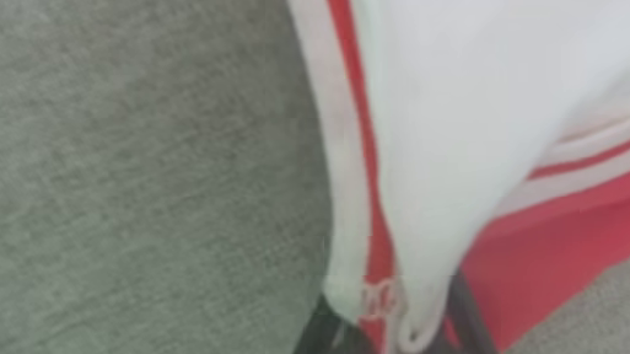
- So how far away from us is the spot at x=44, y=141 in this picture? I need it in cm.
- 9.8 centimeters
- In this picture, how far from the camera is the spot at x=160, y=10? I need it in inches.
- 3.8 inches
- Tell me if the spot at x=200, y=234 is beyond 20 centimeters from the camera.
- no
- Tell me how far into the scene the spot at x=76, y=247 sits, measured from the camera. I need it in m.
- 0.100 meters
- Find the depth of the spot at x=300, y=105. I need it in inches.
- 3.9 inches
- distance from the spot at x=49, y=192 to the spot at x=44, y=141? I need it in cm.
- 0.7 centimeters
